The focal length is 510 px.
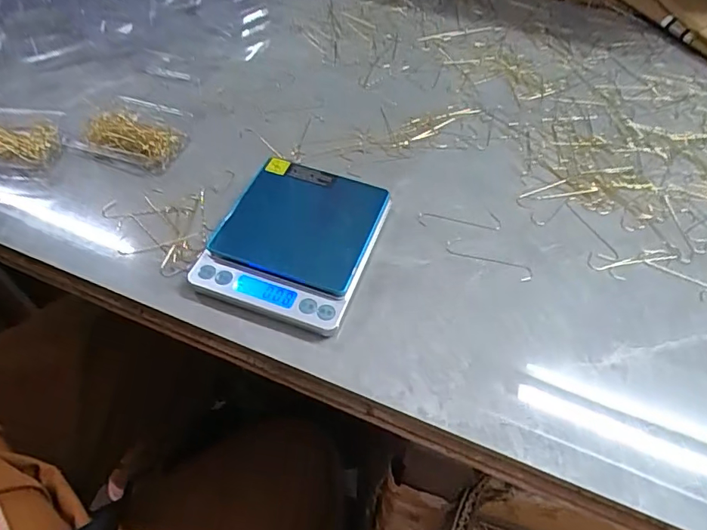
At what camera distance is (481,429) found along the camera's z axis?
0.296 m

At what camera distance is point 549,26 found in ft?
1.939

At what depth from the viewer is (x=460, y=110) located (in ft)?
1.601

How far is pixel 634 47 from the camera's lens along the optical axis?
0.573 metres

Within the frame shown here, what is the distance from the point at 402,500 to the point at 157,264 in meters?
0.255

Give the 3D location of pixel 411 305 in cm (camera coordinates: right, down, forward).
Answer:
(3.9, 2.8, 35.0)

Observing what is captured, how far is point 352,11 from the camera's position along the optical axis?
62.9 cm

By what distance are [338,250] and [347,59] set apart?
286 millimetres

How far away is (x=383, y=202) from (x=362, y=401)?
14.7 centimetres

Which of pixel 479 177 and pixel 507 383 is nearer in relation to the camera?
pixel 507 383

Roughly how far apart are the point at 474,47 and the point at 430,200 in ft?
0.838

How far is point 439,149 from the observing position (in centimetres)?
45.7

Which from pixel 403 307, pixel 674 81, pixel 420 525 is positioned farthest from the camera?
pixel 674 81

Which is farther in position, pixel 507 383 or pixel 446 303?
pixel 446 303

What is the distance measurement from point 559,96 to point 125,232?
16.64 inches

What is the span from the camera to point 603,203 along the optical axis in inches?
16.47

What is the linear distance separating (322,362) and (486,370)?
103mm

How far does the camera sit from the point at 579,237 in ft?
1.289

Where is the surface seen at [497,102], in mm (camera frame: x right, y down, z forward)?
(139, -157, 496)

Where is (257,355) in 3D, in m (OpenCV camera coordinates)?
(-0.061, 0.058, 0.326)

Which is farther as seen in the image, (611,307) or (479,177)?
(479,177)

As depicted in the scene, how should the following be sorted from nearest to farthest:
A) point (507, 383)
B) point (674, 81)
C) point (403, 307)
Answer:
point (507, 383) → point (403, 307) → point (674, 81)

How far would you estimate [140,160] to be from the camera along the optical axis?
1.356ft
